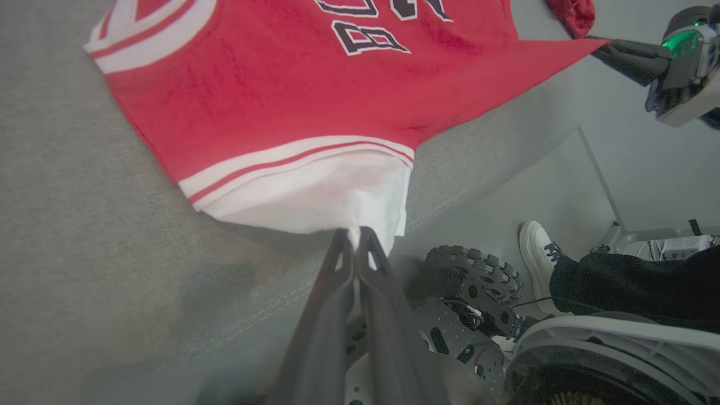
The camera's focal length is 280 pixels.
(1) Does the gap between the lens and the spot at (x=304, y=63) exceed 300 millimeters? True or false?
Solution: false
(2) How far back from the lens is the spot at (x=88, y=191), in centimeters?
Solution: about 12.7 centimeters
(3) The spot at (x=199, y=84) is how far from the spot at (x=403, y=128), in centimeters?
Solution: about 14.3 centimeters
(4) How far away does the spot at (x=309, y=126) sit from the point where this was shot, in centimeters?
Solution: about 17.8 centimeters
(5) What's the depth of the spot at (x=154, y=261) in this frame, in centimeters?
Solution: about 13.8 centimeters
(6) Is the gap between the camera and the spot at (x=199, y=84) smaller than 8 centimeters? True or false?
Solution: false
